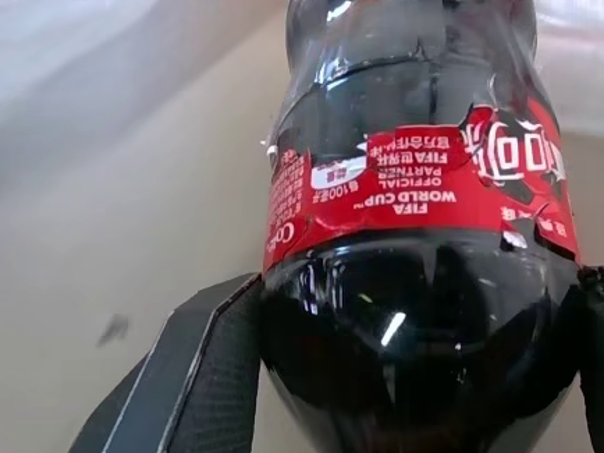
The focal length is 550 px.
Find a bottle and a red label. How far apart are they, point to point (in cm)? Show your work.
Bottle: at (420, 246), depth ≈ 7.9 cm
Red label: at (486, 173), depth ≈ 8.5 cm
Difference across the image ≈ 1.5 cm
Depth difference = 8.5 − 7.9 = 0.6 cm
Straight-line distance = √(difference across the image² + depth difference²) = √(1.5² + 0.6²) = 1.6 cm
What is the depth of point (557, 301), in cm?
8.2
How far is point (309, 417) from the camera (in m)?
0.083
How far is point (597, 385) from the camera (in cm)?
8.5
